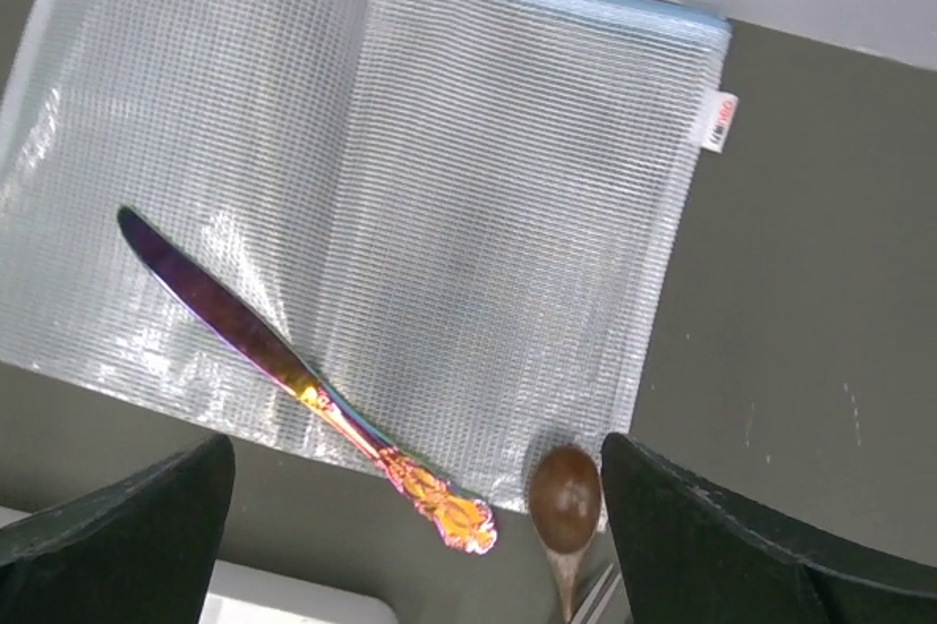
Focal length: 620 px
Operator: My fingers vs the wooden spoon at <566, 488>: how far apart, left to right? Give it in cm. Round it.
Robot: 6 cm to the right, more or less.
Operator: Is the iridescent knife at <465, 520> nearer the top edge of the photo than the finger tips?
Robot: No.
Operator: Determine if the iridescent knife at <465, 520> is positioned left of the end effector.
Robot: No.
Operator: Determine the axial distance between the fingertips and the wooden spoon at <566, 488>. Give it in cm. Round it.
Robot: 5 cm more.
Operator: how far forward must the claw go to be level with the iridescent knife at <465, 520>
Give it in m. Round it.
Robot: Looks like 0.05 m.
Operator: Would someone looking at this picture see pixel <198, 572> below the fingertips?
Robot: Yes.
